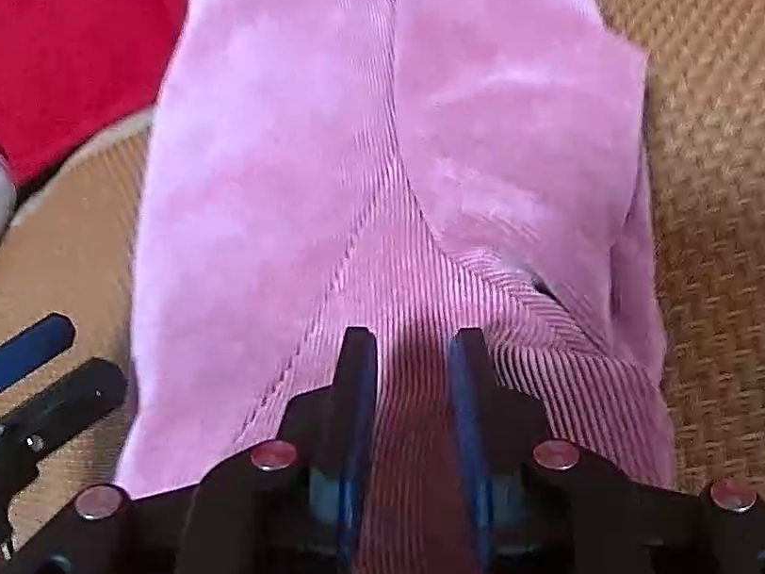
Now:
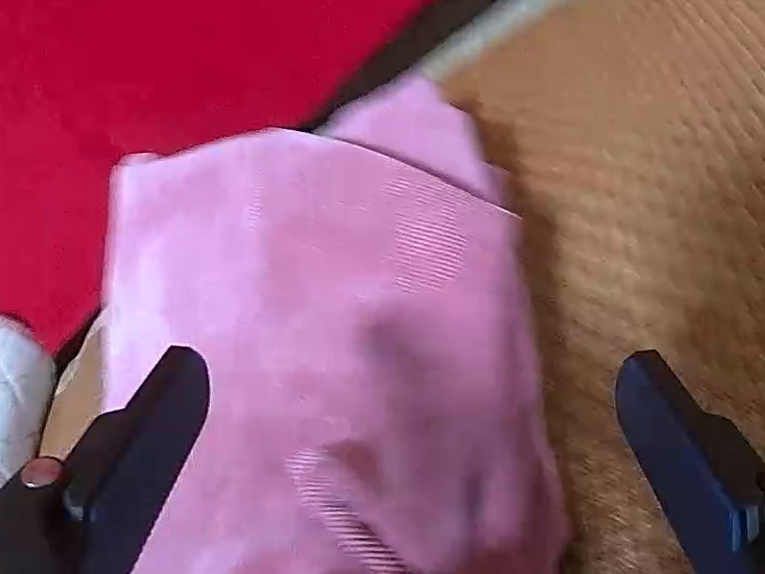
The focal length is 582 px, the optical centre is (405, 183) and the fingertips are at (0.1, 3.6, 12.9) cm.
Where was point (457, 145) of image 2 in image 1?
[589, 5]
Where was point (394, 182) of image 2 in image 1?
[536, 11]
